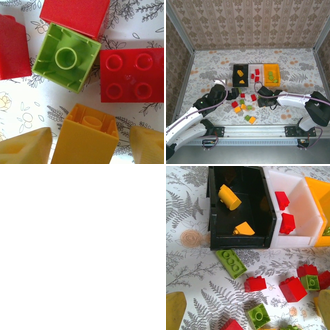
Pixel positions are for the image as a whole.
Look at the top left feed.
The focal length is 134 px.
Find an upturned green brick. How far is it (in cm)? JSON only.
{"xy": [67, 57], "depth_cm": 9.5}
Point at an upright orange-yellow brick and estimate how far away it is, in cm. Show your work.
Location: (85, 140)
Edges: (60, 132), (115, 148)
Span in the image = √((115 − 60)² + (148 − 132)²) = 57 px
True span ≈ 3.0 cm
Distance from the camera = focal length × true span / span in the image = 134 × 3.0 / 57 = 7.1 cm
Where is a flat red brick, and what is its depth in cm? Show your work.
Location: (143, 75)
Edges: (143, 48), (143, 102)
Span in the image = 102 − 48 = 54 px
True span ≈ 3.1 cm
Distance from the camera = focal length × true span / span in the image = 134 × 3.1 / 54 = 7.7 cm
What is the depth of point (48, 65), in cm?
9.4
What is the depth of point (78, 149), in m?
0.071
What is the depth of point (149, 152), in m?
0.065
